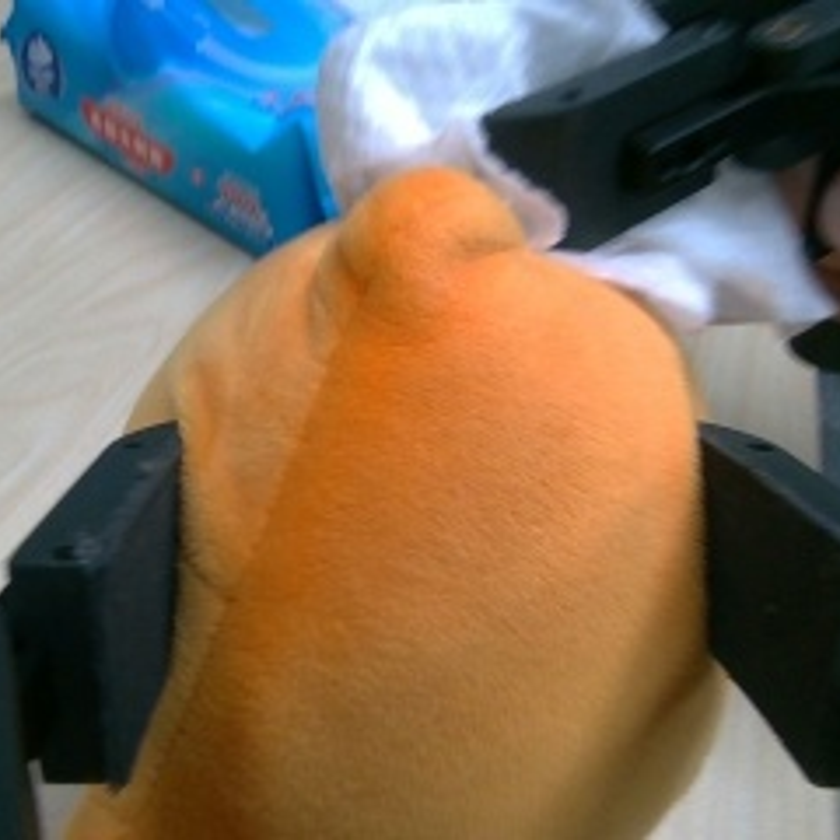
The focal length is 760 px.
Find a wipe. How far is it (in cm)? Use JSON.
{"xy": [432, 61], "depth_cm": 11.2}
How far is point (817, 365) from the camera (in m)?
0.199
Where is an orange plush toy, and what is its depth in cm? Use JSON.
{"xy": [442, 684], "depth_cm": 7.4}
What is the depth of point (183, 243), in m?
0.304
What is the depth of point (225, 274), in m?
0.292
